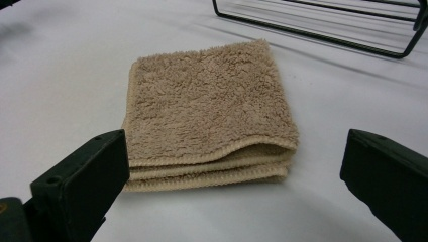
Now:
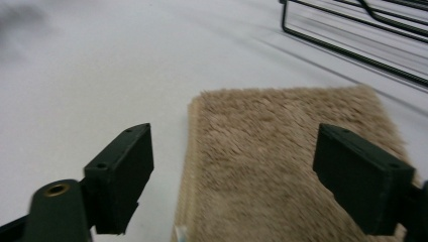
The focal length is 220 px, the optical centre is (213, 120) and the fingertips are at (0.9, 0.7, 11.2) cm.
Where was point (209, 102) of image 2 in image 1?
[143, 63]
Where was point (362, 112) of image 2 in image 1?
[252, 54]
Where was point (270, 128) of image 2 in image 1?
[185, 74]
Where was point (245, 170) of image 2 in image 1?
[164, 102]
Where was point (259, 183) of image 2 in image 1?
[172, 109]
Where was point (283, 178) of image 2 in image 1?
[188, 103]
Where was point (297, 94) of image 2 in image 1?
[211, 51]
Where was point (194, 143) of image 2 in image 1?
[130, 91]
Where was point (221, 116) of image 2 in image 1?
[152, 72]
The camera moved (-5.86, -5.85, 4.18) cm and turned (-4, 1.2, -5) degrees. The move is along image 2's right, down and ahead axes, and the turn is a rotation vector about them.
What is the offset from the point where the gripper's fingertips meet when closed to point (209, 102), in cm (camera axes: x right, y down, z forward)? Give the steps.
Match in image 1: (143, 63)
Lens distortion: small
Without the rotation = (143, 63) rotated by (4, -1.2, 5) degrees = (142, 40)
Shift in x = 142 - 209 = -67 px
Pixels from centre = 142 - 213 = -71 px
Depth = (focal length * move right - pixels from centre * move ahead) / shift = (220 * (-5.86) - (-71) * 4.18) / (-67) = (-1289.2 - (-296.78)) / (-67) = -992.42 / (-67) = 14.8 cm
Right of the camera = (x - centre x) * depth / focal length = (209 - 213) * 14.8 / 220 = -0.3 cm
Down from the camera = (y - centre y) * depth / focal length = (102 - 120) * 14.8 / 220 = -1.2 cm
From the fingertips = (right, down, depth) - fingertips = (-0.3, -1.2, 14.8) - (0.9, 0.7, 11.2) = (-1.2, -1.9, 3.6) cm
Between the fingers? no
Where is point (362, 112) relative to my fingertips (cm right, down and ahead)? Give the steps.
Match in image 1: (252, 54)
Lens distortion: small
Without the rotation = (252, 54) rotated by (4, -1.2, 5) degrees = (255, 41)
Shift in x = 255 - 362 = -107 px
Pixels from centre = 255 - 213 = 42 px
Depth = (focal length * move right - pixels from centre * move ahead) / shift = (220 * (-5.86) - 42 * 4.18) / (-107) = (-1289.2 - 175.56) / (-107) = -1464.76 / (-107) = 13.7 cm
Right of the camera = (x - centre x) * depth / focal length = (362 - 213) * 13.7 / 220 = 9.3 cm
Down from the camera = (y - centre y) * depth / focal length = (112 - 120) * 13.7 / 220 = -0.5 cm
From the fingertips = (right, down, depth) - fingertips = (9.3, -0.5, 13.7) - (0.9, 0.7, 11.2) = (8.4, -1.2, 2.5) cm
Between the fingers? no
